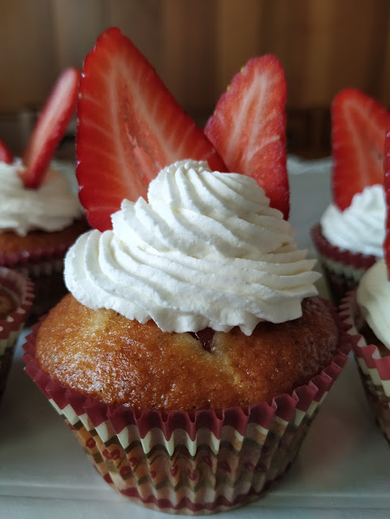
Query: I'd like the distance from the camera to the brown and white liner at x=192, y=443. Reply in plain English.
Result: Roughly 0.168 m.
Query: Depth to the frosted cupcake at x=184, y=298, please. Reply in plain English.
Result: I'd say 0.170 m.
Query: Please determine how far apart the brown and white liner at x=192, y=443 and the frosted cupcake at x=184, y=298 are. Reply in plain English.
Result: approx 0.030 m
